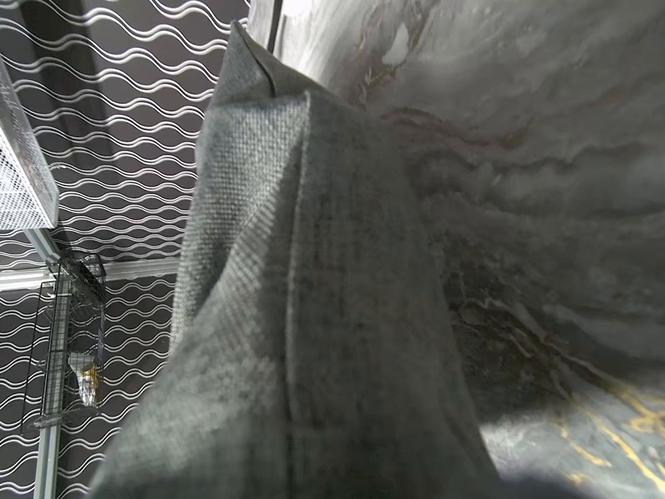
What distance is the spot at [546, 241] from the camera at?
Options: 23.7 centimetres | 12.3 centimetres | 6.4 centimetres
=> 12.3 centimetres
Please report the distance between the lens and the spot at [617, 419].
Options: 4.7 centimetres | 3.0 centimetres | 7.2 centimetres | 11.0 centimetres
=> 11.0 centimetres
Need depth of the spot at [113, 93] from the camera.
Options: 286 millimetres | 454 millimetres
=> 454 millimetres
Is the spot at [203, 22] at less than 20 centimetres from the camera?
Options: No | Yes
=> No
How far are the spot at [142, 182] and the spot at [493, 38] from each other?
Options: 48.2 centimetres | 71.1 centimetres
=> 71.1 centimetres
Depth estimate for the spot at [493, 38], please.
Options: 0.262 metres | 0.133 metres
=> 0.133 metres
